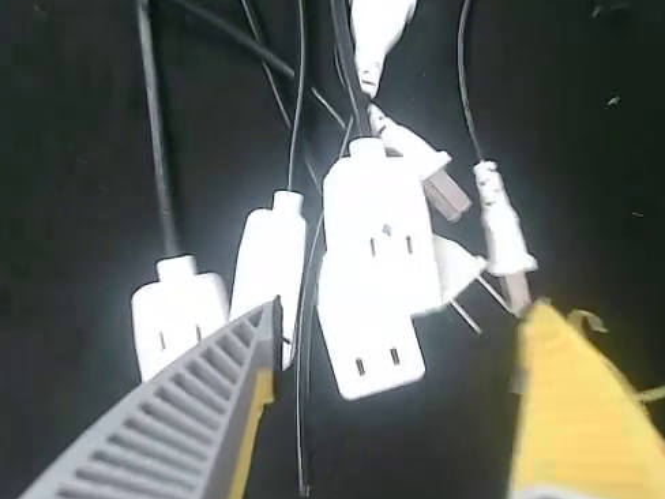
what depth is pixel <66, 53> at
around 21.2 cm

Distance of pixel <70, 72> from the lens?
around 21.3 cm

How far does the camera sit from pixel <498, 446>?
around 22.2 cm

